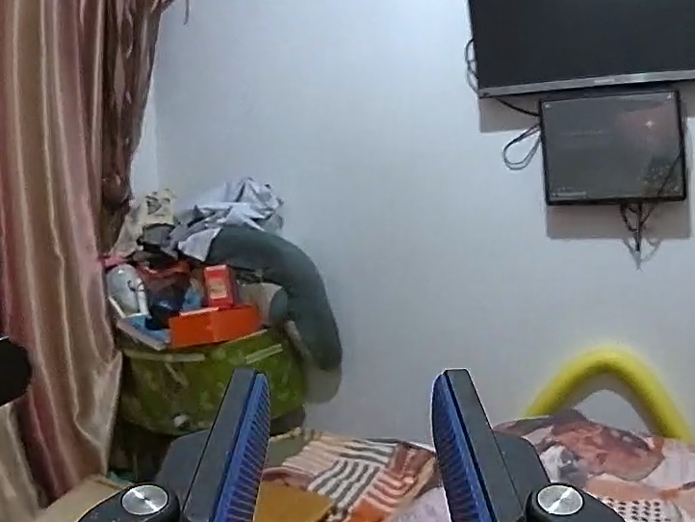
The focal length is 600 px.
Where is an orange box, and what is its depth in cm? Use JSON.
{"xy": [194, 328], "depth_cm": 168.5}
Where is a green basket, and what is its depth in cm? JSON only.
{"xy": [172, 394], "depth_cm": 175.3}
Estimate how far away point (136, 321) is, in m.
1.790
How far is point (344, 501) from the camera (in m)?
1.089
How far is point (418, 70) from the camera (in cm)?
177.2
